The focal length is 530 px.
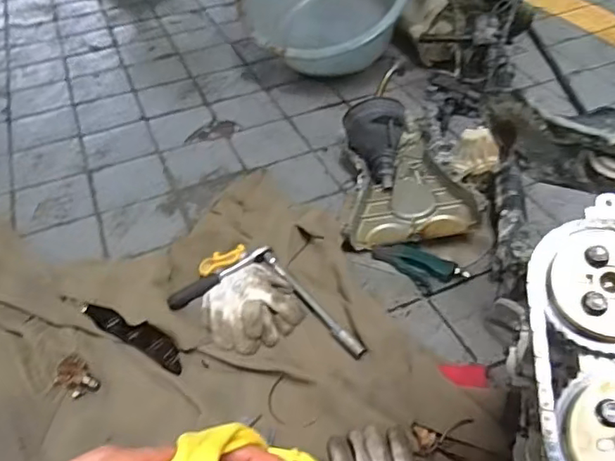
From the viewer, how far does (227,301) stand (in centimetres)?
83.1

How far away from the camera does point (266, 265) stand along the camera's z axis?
88.4 cm

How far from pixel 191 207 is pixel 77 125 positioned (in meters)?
0.411

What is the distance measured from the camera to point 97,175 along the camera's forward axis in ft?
3.686

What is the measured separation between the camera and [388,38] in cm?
129.6

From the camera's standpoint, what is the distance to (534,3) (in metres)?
1.502

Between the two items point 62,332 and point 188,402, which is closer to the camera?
point 188,402

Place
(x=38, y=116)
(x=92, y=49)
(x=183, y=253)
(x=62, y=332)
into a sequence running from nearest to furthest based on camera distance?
(x=62, y=332) → (x=183, y=253) → (x=38, y=116) → (x=92, y=49)

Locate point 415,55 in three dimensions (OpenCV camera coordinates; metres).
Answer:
(0.264, -0.427, 1.301)

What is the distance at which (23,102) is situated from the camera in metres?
1.323

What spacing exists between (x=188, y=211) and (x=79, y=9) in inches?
40.20

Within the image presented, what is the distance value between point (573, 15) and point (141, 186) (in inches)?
46.66

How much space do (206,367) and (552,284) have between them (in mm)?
556

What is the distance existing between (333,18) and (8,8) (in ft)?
3.494

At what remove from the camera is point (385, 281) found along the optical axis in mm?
864

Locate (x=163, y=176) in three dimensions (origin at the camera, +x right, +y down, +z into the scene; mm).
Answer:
(-295, -111, 1112)

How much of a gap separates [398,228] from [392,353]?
0.235 m

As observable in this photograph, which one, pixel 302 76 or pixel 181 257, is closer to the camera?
pixel 181 257

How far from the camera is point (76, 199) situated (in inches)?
42.55

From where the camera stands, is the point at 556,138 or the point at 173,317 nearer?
the point at 556,138

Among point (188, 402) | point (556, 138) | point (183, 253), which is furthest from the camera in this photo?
point (183, 253)

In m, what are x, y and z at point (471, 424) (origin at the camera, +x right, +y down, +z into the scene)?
(0.205, 0.244, 0.659)

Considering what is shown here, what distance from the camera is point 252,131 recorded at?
120.3 centimetres
